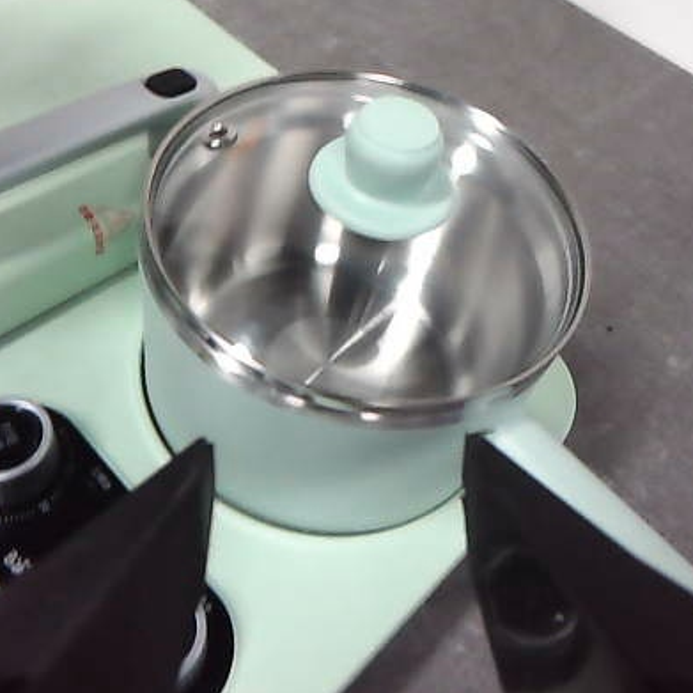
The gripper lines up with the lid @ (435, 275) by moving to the right.
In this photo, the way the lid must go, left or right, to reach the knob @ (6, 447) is left.
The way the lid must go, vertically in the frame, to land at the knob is down.
